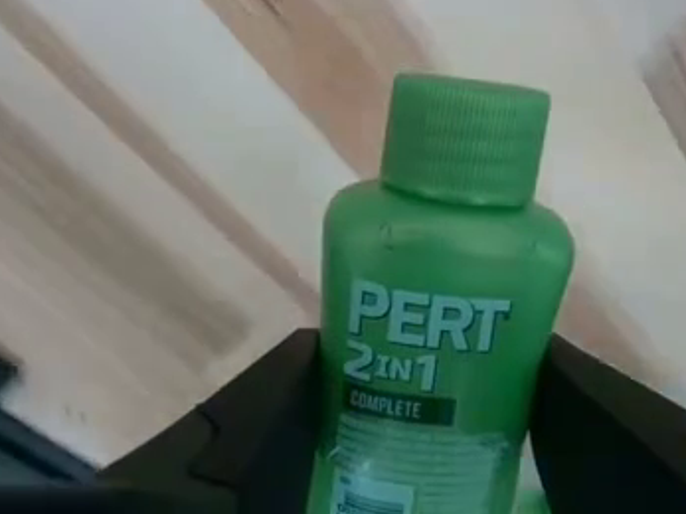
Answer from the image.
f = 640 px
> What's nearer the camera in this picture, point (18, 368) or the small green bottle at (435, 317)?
small green bottle at (435, 317)
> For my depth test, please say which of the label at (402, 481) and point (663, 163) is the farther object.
point (663, 163)
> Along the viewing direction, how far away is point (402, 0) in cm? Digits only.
18.0
